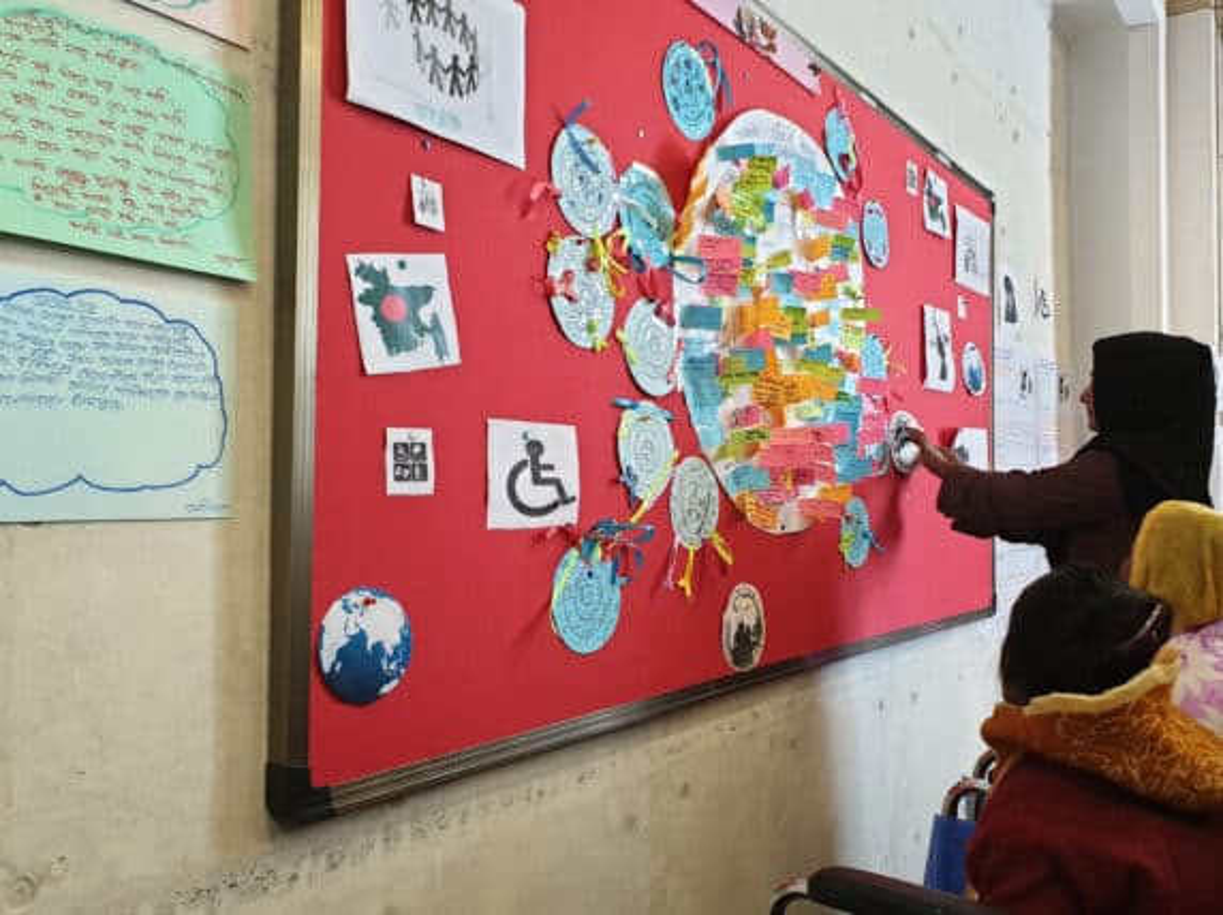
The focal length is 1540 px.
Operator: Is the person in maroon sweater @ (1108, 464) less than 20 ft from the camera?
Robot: Yes.
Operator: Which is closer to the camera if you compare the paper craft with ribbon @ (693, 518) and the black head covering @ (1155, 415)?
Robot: The paper craft with ribbon.
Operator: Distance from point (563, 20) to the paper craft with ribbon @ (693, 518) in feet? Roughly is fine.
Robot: 3 ft.
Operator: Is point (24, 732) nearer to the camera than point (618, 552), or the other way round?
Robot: Point (24, 732).
